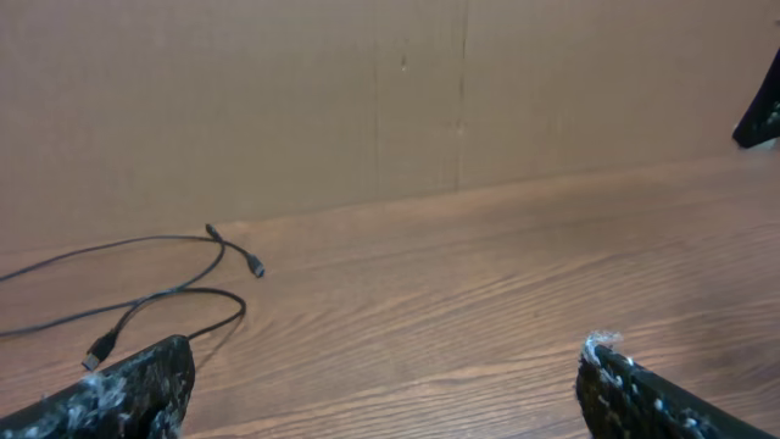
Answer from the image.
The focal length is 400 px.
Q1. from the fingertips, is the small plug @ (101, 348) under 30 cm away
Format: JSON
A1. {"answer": false}

